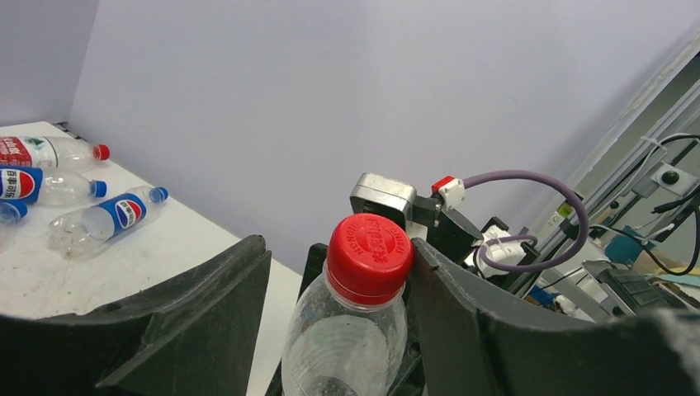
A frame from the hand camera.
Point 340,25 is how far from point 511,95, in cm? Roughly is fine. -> I'd say 36 cm.
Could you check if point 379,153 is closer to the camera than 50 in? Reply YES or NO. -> YES.
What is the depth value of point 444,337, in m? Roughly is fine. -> I'd say 0.09 m.
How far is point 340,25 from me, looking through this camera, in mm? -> 676 mm from the camera.
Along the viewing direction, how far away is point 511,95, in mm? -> Roughly 708 mm.
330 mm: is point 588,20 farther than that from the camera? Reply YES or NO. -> YES.
